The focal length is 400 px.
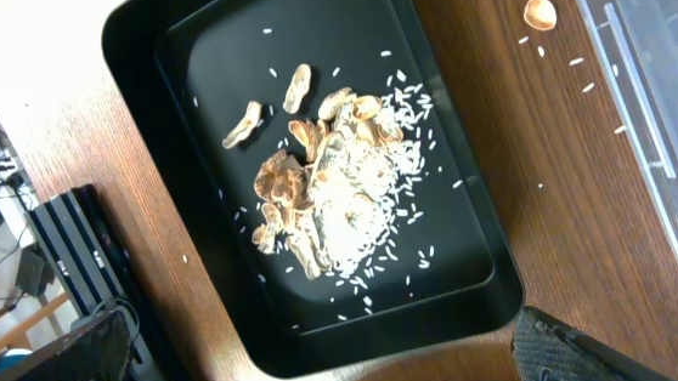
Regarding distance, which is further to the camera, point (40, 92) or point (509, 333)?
point (40, 92)

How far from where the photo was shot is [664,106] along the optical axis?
0.738 feet

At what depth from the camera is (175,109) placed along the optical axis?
0.285 m

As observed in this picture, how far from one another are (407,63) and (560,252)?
15.5 centimetres

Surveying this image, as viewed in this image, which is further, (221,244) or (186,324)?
(186,324)

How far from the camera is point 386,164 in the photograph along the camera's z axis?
26.0cm

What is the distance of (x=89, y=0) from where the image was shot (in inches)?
11.17

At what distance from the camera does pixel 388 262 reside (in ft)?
0.917

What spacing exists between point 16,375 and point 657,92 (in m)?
0.294

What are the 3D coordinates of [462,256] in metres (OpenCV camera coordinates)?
(0.083, 0.044, 0.268)

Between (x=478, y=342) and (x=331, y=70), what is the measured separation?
0.701 ft

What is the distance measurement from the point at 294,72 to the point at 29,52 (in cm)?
22.4

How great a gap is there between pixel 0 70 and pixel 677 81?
1.566 feet

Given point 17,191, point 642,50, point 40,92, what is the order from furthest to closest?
point 17,191
point 40,92
point 642,50

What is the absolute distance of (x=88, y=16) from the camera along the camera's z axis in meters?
0.287

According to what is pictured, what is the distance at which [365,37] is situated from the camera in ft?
0.817

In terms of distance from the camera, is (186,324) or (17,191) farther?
(17,191)

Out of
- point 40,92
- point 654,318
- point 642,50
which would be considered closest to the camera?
point 642,50

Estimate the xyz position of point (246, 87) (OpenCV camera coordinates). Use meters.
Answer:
(-0.065, -0.071, 0.272)

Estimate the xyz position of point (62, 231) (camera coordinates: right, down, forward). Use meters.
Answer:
(-0.224, 0.033, 0.309)

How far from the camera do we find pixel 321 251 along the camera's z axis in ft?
0.931

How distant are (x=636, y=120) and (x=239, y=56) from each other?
0.246 metres

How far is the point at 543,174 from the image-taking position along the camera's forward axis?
0.812ft
